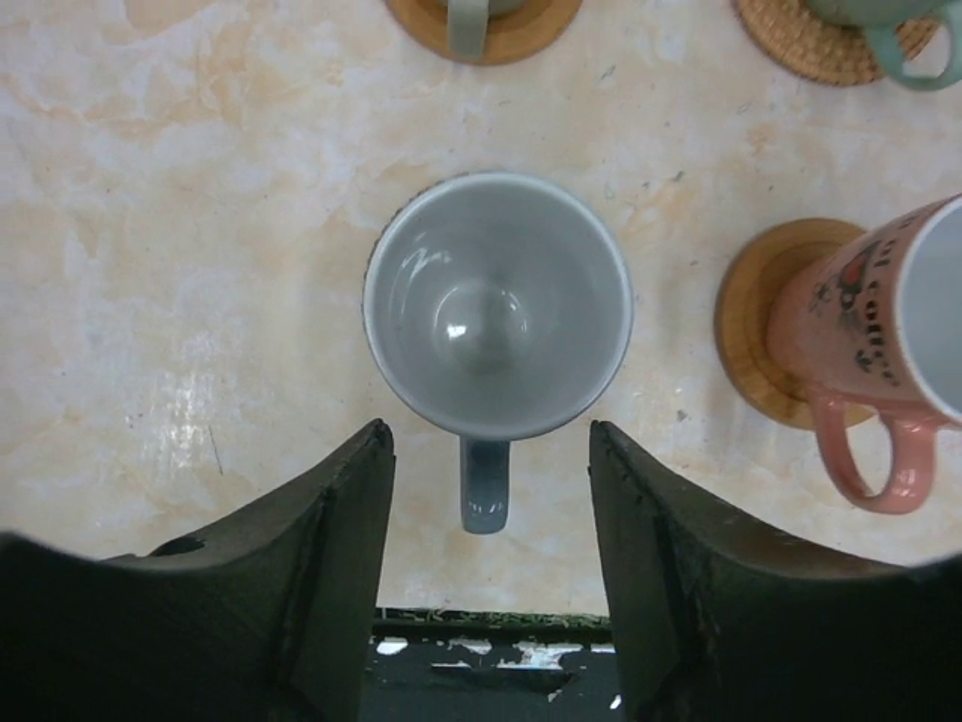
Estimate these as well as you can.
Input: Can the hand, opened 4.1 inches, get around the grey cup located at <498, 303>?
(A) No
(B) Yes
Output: (B) Yes
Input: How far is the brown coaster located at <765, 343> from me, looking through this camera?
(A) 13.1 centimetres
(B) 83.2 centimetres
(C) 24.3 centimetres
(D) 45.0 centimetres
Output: (C) 24.3 centimetres
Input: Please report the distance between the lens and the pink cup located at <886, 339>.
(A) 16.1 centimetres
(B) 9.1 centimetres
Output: (A) 16.1 centimetres
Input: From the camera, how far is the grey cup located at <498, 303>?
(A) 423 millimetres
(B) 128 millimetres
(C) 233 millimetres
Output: (C) 233 millimetres
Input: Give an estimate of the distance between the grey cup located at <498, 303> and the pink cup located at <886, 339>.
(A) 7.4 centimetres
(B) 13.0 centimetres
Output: (B) 13.0 centimetres
